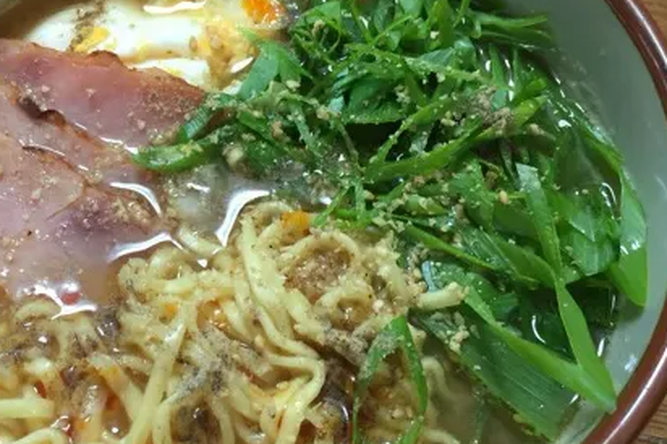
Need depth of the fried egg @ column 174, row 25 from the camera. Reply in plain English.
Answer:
Seen from the camera, the fried egg @ column 174, row 25 lies at a depth of 328 millimetres.
